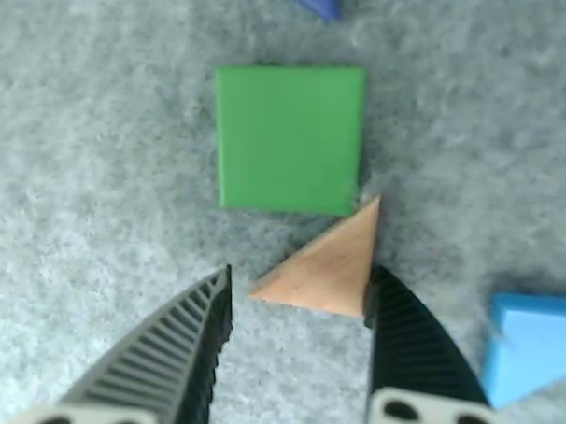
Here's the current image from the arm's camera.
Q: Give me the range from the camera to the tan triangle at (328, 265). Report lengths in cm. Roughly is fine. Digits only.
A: 11
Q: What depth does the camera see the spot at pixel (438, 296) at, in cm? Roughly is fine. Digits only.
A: 12
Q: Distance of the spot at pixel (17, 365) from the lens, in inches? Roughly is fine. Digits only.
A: 6
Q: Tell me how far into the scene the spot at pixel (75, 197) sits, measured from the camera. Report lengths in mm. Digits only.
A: 130
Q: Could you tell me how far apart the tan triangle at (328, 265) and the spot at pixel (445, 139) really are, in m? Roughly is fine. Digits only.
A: 0.04
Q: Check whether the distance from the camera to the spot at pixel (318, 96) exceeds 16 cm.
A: No.
